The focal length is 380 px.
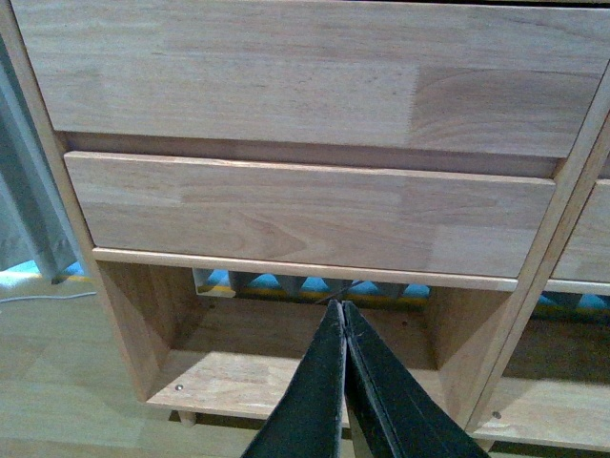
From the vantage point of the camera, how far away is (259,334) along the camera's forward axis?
0.842m

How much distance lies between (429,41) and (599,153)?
205mm

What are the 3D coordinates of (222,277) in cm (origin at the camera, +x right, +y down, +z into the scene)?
(-22.3, 11.6, 103.3)

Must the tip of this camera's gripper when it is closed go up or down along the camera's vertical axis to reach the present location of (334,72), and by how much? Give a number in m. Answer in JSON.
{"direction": "up", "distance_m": 0.171}

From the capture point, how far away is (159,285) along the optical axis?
0.719 metres

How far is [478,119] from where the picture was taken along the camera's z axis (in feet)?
1.191

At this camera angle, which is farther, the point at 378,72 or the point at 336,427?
the point at 378,72

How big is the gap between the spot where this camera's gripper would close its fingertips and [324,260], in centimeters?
37.6

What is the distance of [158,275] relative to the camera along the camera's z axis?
0.710 m

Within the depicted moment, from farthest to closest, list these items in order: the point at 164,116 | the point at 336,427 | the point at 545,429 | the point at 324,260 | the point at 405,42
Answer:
the point at 545,429, the point at 324,260, the point at 164,116, the point at 405,42, the point at 336,427

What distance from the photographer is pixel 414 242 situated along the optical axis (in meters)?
0.449

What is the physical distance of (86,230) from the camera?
48.9 cm

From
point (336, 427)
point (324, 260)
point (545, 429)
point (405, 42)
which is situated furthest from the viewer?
point (545, 429)

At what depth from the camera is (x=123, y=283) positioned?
58.9cm

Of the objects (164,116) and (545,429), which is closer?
(164,116)

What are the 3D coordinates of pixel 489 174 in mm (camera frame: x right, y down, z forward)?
(197, -64, 403)

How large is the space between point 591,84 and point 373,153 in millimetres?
201

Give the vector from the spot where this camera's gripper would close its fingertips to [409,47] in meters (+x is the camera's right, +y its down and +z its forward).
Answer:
(0.083, -0.186, 0.232)

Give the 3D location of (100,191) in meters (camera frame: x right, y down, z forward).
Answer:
(-0.244, -0.052, 0.452)

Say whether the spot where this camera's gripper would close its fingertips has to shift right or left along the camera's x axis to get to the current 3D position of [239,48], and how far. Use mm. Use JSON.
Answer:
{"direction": "left", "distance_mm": 69}

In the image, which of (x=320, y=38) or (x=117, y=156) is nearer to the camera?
(x=320, y=38)

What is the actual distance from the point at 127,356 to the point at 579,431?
0.788 meters

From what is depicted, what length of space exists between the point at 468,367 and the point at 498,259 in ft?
0.827

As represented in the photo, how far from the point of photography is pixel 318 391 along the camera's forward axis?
6.7 cm

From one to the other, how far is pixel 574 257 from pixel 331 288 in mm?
604

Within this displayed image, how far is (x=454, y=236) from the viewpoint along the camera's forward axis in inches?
17.28

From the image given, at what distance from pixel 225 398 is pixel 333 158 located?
521 mm
